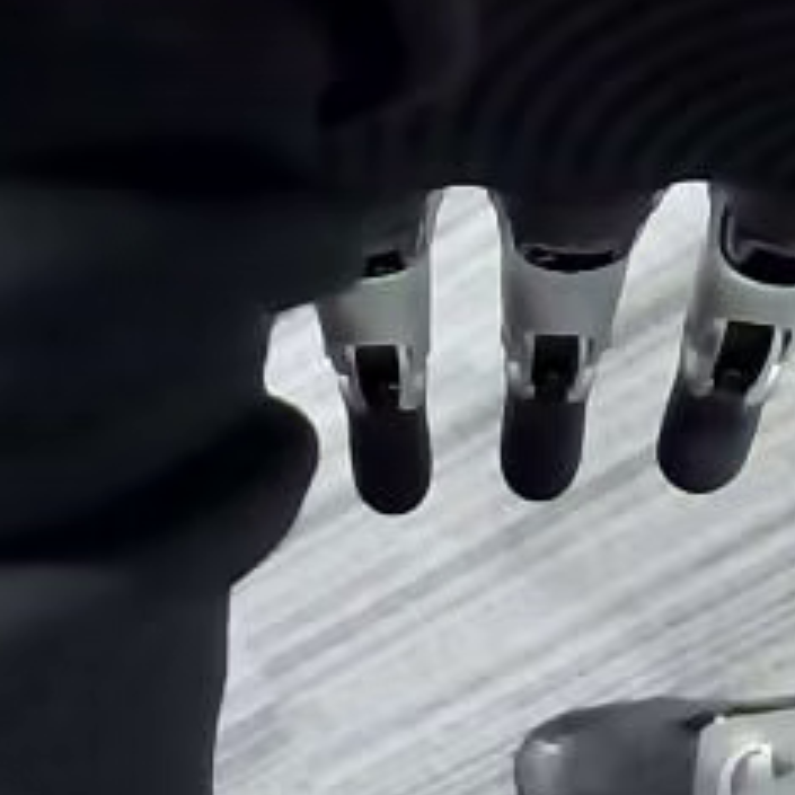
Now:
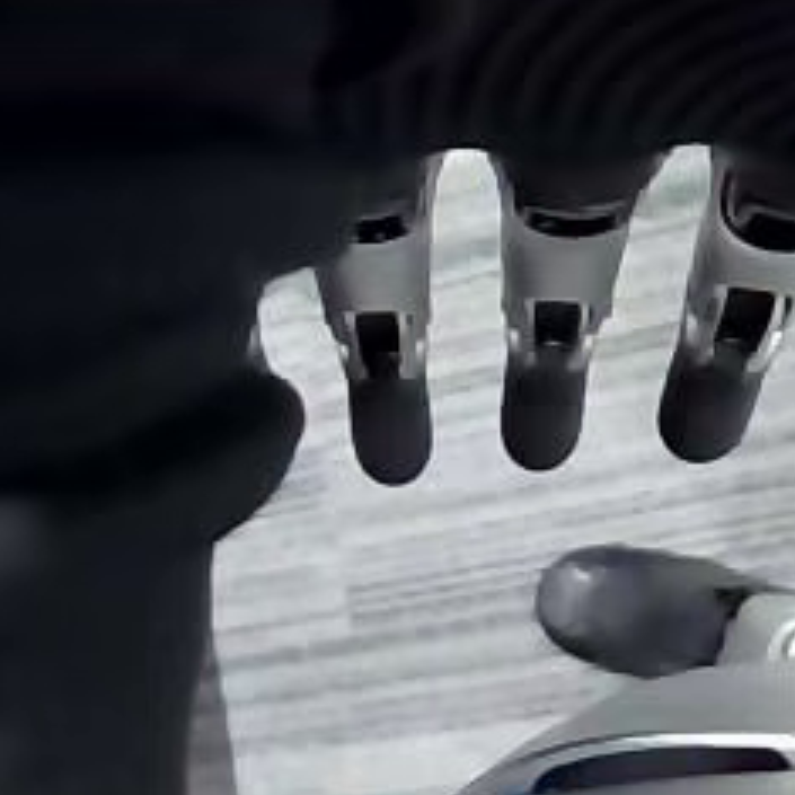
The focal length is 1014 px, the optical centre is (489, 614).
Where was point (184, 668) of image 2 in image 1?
on the gripper
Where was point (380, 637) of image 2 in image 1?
out of view
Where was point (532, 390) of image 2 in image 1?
moved
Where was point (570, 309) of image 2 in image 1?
moved
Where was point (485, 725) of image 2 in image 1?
out of view
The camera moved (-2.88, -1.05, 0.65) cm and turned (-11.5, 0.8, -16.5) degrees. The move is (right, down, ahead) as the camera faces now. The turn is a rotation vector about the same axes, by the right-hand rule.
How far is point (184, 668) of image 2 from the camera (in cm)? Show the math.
Match in image 1: it moves with the camera, so can't triangulate
Estimated depth ≈ 7.1 cm
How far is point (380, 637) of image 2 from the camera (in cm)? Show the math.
Match in image 1: out of view, so can't triangulate
Estimated depth ≈ 57.9 cm
